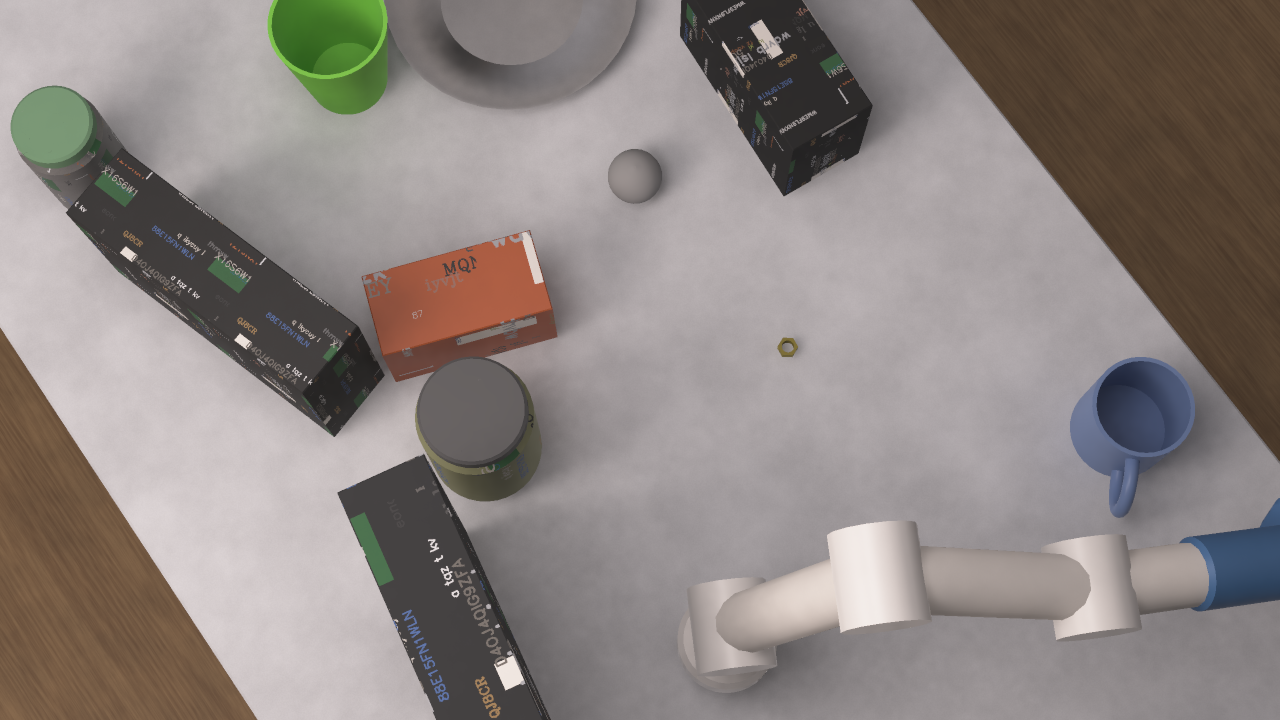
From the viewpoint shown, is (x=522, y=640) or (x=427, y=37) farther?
(x=427, y=37)

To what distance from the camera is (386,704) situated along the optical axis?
1438 millimetres

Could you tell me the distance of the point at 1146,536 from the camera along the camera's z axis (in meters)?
1.464

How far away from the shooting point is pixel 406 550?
1175 mm

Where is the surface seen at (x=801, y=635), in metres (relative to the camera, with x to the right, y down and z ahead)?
(0.098, 0.168, 1.255)

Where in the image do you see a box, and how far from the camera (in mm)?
(460, 305), 1423 mm

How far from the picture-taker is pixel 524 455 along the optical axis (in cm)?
138.8

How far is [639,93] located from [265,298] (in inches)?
13.64

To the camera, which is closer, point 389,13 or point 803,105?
point 803,105

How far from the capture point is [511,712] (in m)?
1.153

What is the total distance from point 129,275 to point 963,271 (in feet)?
1.975

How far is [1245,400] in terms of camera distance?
7.690ft

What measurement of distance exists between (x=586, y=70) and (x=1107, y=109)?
107.6 cm

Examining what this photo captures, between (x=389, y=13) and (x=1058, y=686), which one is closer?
(x=1058, y=686)

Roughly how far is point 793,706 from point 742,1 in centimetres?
49.5

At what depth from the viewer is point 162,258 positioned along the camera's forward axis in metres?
1.367

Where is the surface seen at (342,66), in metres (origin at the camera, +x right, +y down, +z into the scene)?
(-0.223, -0.220, 1.546)

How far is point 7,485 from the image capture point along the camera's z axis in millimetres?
2326
